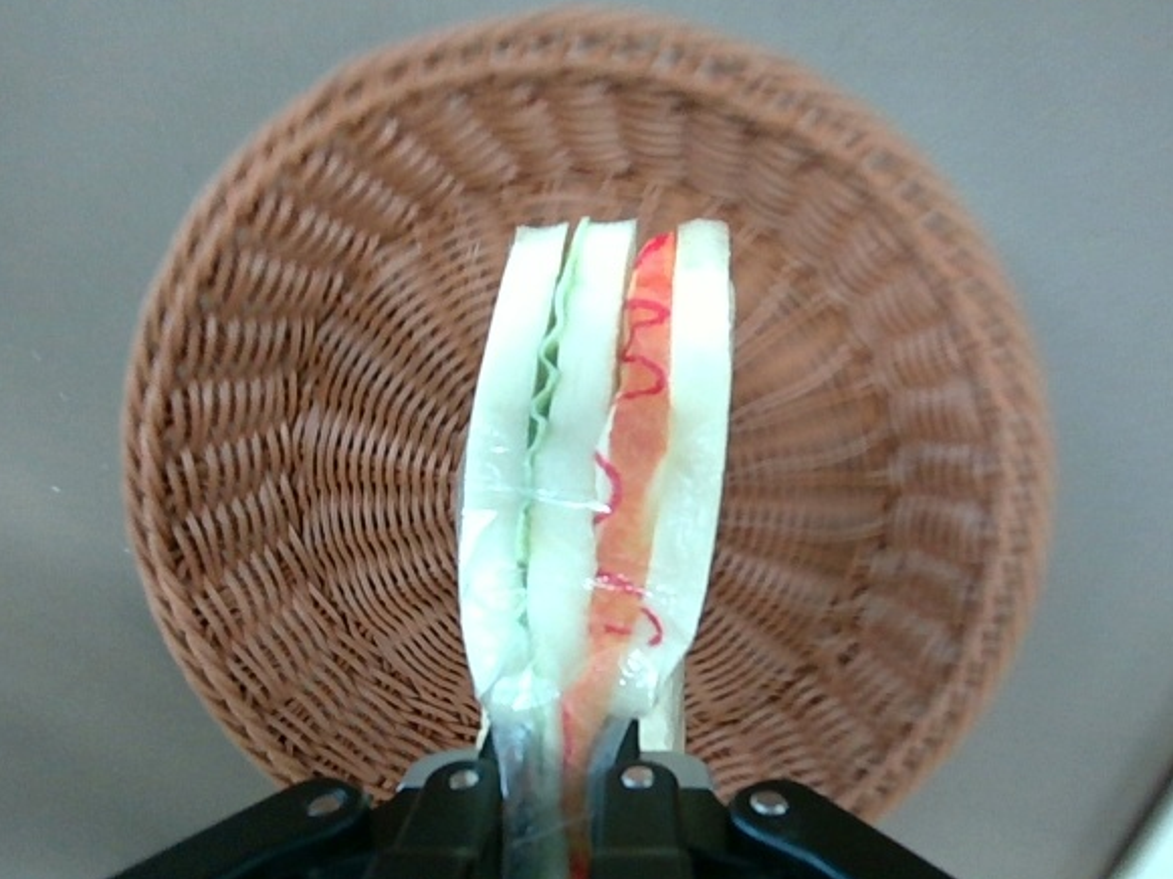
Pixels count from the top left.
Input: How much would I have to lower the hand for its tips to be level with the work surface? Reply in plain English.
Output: The tips are 143mm up.
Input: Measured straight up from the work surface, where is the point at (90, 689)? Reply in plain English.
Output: It's 0mm up.
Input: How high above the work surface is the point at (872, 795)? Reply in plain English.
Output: It's 55mm up.
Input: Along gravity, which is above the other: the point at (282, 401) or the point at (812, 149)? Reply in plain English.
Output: The point at (812, 149) is higher.
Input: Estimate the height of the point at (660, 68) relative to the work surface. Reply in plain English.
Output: Its height is 54mm.
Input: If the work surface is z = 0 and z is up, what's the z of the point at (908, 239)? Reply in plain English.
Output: Its height is 52mm.
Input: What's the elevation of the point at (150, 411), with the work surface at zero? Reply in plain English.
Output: Its height is 56mm.
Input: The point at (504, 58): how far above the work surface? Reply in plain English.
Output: It's 55mm up.
